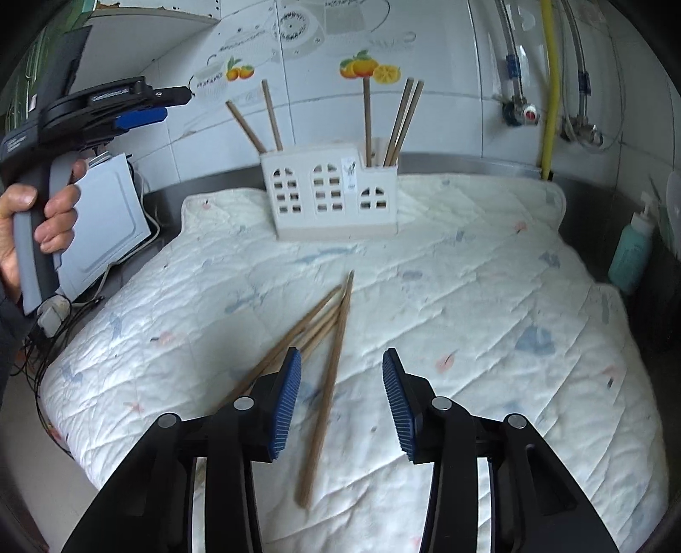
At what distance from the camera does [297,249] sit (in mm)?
378

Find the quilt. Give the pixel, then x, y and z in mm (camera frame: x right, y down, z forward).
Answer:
(490, 298), at (161, 9, 248)

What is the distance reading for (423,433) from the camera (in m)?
0.068

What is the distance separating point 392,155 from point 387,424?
0.305 m

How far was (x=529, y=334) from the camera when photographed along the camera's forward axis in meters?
0.198

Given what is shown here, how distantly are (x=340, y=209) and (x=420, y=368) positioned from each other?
0.249 m

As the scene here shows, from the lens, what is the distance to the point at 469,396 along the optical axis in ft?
0.544

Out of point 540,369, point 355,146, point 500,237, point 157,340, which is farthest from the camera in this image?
point 500,237

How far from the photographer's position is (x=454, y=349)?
8.04 inches

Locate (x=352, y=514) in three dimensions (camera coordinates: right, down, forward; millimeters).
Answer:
(8, 133, 113)

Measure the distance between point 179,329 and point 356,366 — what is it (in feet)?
0.677

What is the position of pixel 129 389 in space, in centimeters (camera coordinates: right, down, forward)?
(-21.8, 10.4, 19.1)

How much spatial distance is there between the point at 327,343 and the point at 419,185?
0.984 ft

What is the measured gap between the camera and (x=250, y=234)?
17.61 inches

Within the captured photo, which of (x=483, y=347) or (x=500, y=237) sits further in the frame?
(x=500, y=237)

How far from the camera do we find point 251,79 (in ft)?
1.154

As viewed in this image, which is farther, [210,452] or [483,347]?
[483,347]

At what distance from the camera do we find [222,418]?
68mm
